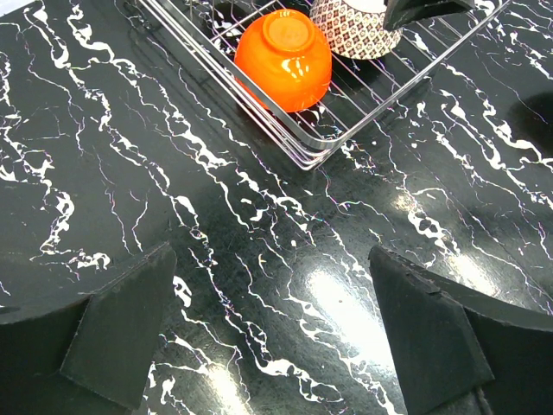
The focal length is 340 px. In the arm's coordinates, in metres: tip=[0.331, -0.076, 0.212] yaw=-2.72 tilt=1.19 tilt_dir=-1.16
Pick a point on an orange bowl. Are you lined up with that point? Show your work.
Orange bowl: pixel (282, 52)
Going straight down, the gripper lands at: (264, 294)
Offset right in the image ≈ 0.010 m
Offset up in the image ≈ 0.218 m
Image right, in the arm's axes = (cos(yaw), sin(yaw)) = (cos(-2.72), sin(-2.72)) = (-0.912, -0.409)
Image up, in the arm's axes = (-sin(yaw), cos(yaw)) = (0.409, -0.912)
Move = offset right × image right + offset up × image up = 0.010 × (-0.912, -0.409) + 0.218 × (0.409, -0.912) = (0.080, -0.203) m
New position = tip + move = (0.331, -0.076) + (0.080, -0.203) = (0.411, -0.279) m
Distance to move = √(0.080² + (-0.203)²) = 0.218 m
Lined up (within 0.02 m)? 0.218 ≥ 0.02, so no
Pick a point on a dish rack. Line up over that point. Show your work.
Dish rack: pixel (312, 125)
Going straight down, the gripper lands at: (264, 294)
Offset right in the image ≈ 0.052 m
Offset up in the image ≈ 0.194 m
Image right, in the arm's axes = (cos(yaw), sin(yaw)) = (cos(-2.72), sin(-2.72)) = (-0.912, -0.409)
Image up, in the arm's axes = (-sin(yaw), cos(yaw)) = (0.409, -0.912)
Move = offset right × image right + offset up × image up = 0.052 × (-0.912, -0.409) + 0.194 × (0.409, -0.912) = (0.032, -0.198) m
New position = tip + move = (0.331, -0.076) + (0.032, -0.198) = (0.363, -0.274) m
Distance to move = √(0.032² + (-0.198)²) = 0.201 m
Lined up before the move (within 0.02 m)? 0.201 ≥ 0.02, so no
